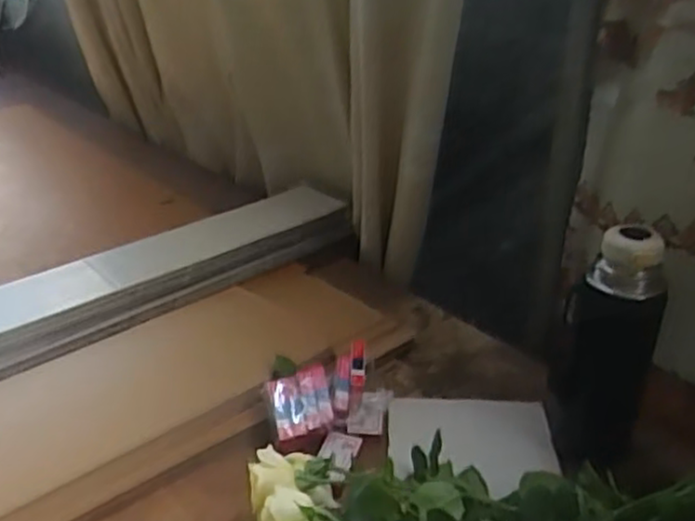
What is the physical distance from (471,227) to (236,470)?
480mm

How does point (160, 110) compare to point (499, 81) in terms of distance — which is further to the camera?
point (160, 110)

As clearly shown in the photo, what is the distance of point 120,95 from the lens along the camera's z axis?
5.203 feet

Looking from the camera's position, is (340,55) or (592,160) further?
(340,55)

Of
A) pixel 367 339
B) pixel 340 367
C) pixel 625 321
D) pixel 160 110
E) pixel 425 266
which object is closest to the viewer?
pixel 625 321

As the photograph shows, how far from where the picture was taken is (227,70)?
1.271 m

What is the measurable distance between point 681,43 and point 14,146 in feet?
4.469

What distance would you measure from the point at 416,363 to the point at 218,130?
0.710 metres

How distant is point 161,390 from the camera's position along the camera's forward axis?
0.810 metres

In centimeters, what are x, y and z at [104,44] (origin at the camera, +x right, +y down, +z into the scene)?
(-50.6, -45.1, 149.1)

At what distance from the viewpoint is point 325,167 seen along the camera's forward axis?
1221mm

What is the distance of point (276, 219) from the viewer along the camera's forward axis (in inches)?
44.73

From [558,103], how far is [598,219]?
14.2 cm

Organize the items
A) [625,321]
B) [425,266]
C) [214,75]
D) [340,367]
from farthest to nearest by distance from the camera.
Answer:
[214,75], [425,266], [340,367], [625,321]

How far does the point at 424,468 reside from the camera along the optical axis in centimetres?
68.5

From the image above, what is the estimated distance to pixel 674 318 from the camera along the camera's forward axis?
768 millimetres

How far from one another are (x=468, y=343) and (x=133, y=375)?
0.421 meters

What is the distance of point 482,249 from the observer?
39.40 inches

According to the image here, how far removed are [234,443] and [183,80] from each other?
2.772ft

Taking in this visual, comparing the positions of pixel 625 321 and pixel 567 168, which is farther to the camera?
pixel 567 168

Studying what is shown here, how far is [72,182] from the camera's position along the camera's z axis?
4.609 feet

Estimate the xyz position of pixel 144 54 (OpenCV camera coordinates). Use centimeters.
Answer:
(-39.8, -40.5, 140.6)

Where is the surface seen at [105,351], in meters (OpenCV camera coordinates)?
(-0.295, 0.111, 0.872)
